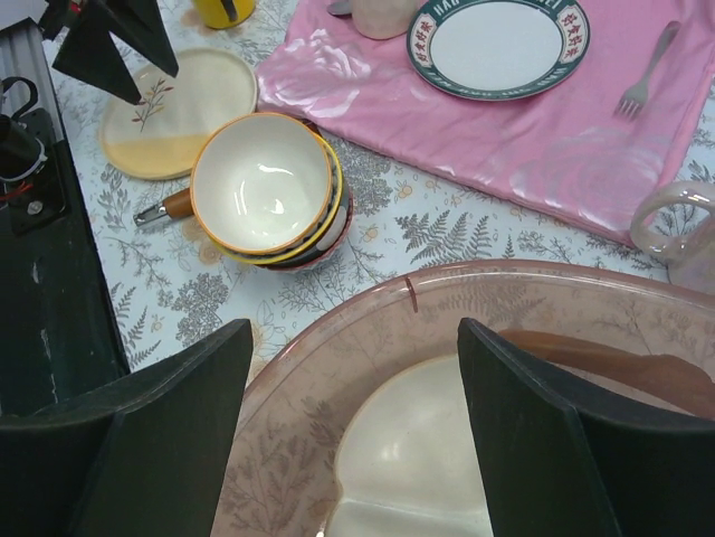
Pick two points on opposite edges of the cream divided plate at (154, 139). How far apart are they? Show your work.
Actual size ≈ 20.8 cm
Edges: (116, 167), (233, 54)
Size in the image = √((233 − 116)² + (167 − 54)²) = 163 px
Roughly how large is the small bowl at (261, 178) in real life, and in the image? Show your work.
Actual size ≈ 11.3 cm
Edges: (190, 184), (332, 184)
Size in the image = 332 − 190 = 142 px
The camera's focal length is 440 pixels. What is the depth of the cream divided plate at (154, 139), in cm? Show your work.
Depth = focal length × actual size / size in the image = 440 × 20.8 / 163 = 56.1 cm
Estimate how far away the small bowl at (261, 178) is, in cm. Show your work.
Depth = focal length × actual size / size in the image = 440 × 11.3 / 142 = 35.0 cm
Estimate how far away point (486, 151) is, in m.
0.435
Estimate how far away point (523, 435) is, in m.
0.091
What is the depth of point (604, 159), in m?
0.417
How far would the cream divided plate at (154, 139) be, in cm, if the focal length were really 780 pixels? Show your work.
Depth = focal length × actual size / size in the image = 780 × 20.8 / 163 = 99.5 cm
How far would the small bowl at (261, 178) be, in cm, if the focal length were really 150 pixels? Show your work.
Depth = focal length × actual size / size in the image = 150 × 11.3 / 142 = 11.9 cm
